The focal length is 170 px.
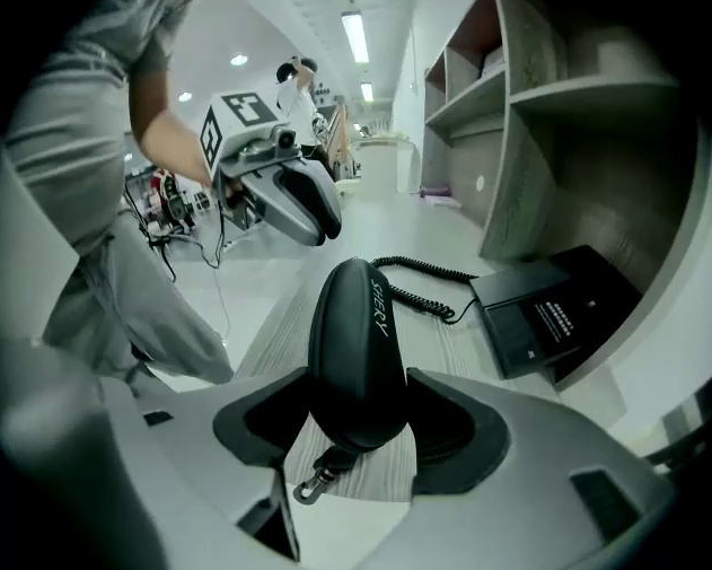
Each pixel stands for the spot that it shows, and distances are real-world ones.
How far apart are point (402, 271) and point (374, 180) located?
4.181 feet

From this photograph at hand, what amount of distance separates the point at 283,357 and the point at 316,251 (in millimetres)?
223

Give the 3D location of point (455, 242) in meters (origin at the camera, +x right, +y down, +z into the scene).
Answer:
(0.215, -0.093, 0.333)

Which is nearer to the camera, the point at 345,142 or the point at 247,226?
the point at 247,226

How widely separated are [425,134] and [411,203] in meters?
0.358

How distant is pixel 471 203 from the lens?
51.0 centimetres

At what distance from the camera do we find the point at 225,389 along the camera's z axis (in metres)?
0.060

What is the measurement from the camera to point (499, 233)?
248mm

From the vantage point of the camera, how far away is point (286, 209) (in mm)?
147

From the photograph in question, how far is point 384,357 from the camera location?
0.334 ft

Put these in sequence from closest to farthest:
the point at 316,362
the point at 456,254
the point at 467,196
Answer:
the point at 316,362, the point at 456,254, the point at 467,196

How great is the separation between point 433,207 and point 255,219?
601 mm

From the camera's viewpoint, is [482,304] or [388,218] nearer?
[482,304]

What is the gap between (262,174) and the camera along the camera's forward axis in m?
0.144

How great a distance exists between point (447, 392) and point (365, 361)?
47 millimetres

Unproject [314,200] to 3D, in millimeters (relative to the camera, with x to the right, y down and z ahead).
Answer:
(-48, -97, 181)

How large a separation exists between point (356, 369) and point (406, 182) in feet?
6.049

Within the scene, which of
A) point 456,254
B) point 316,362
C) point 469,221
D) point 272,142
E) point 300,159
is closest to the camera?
point 316,362

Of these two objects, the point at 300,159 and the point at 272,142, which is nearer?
the point at 272,142

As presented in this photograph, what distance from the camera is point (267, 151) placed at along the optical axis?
140mm

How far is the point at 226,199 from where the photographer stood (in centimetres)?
15.1

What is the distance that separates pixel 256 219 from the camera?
0.195 meters

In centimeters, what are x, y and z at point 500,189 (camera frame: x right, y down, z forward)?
(23.2, -15.5, 20.4)
